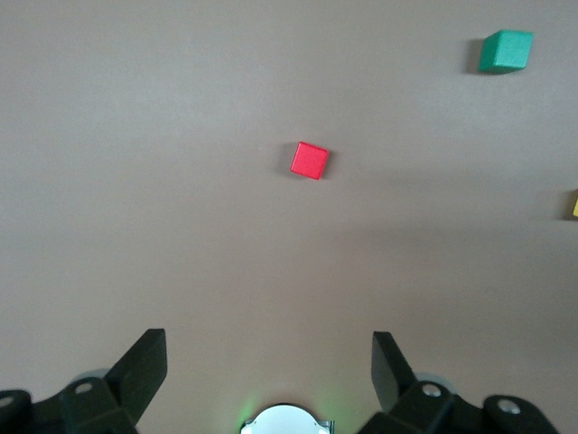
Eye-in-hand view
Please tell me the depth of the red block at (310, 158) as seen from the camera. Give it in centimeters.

56.0 cm

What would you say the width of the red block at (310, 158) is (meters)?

0.049 m

